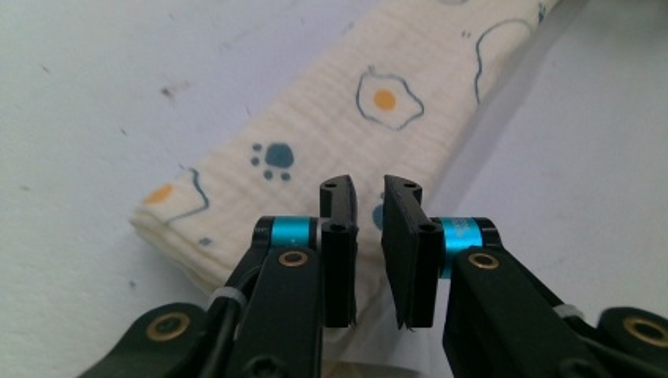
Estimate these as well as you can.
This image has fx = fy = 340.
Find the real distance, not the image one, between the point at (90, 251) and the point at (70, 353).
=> 32 millimeters
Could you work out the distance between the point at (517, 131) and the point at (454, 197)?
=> 57 millimeters
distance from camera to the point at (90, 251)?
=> 117 millimeters
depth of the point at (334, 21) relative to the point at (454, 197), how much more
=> 57 millimeters
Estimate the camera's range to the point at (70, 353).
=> 101 millimeters
